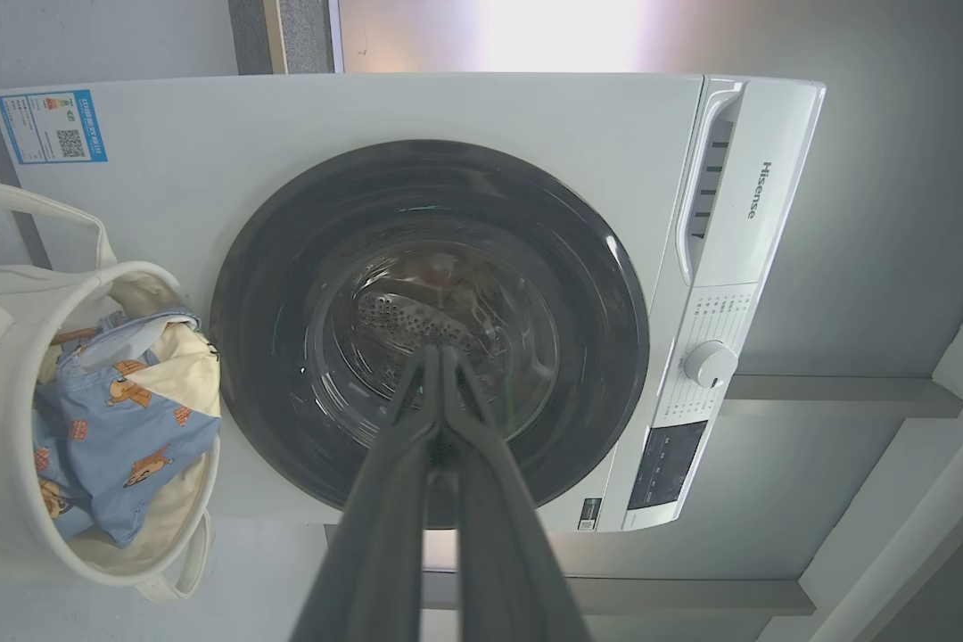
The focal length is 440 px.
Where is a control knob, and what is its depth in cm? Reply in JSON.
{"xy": [709, 365], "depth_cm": 50.4}
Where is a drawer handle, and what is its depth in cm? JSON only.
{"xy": [714, 170], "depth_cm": 43.1}
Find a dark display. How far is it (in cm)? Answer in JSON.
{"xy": [665, 463], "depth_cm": 60.0}
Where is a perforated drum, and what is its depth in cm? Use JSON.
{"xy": [406, 321], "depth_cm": 55.1}
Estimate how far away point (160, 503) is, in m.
0.499
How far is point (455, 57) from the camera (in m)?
1.183
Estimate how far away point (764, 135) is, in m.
0.414
